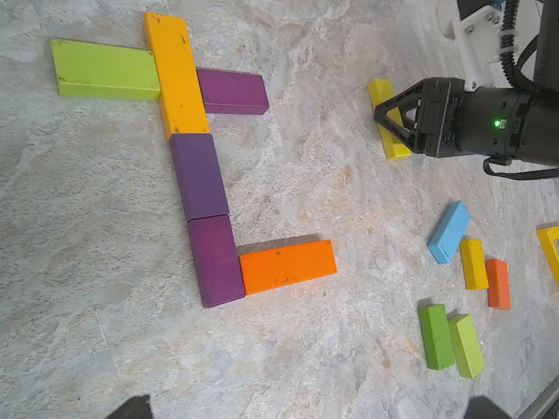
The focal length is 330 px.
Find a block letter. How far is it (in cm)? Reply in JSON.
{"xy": [200, 175], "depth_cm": 23.5}
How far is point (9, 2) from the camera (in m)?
0.206
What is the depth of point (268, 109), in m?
0.297
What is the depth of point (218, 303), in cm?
22.4
